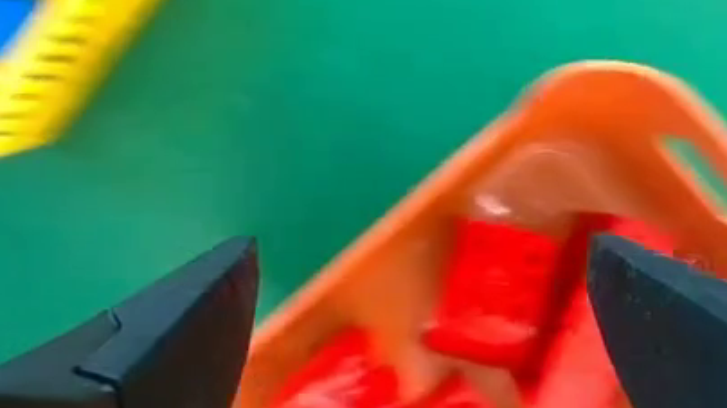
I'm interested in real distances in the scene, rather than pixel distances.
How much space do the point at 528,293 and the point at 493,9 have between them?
0.337 ft

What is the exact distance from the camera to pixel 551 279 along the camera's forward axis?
7.44 inches

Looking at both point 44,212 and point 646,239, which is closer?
point 646,239

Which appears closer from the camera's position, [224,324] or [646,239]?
[224,324]

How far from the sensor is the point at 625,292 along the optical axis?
93 millimetres

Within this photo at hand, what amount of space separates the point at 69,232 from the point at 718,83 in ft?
0.80

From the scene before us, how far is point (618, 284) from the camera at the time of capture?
0.312ft

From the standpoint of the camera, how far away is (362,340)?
0.618ft

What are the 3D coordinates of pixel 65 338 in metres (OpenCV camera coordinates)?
(-0.035, 0.016, 0.071)

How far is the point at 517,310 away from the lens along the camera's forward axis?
187mm

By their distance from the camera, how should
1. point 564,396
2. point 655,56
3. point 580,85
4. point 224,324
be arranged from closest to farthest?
point 224,324 < point 580,85 < point 564,396 < point 655,56

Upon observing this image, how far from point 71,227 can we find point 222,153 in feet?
0.20

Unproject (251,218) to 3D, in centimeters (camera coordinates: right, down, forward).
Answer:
(-4.1, 0.5, 21.6)

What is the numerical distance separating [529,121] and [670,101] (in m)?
0.04

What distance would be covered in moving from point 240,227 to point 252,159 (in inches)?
0.99

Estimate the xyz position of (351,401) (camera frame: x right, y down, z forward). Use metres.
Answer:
(-0.003, 0.050, 0.152)

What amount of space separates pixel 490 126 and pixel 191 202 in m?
0.11

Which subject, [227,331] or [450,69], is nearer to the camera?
[227,331]

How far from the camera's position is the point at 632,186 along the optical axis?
0.644ft

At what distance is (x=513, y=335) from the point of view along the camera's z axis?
0.19 meters

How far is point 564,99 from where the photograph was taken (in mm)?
165

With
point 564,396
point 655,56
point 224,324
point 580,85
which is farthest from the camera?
point 655,56

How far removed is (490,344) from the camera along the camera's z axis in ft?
0.62
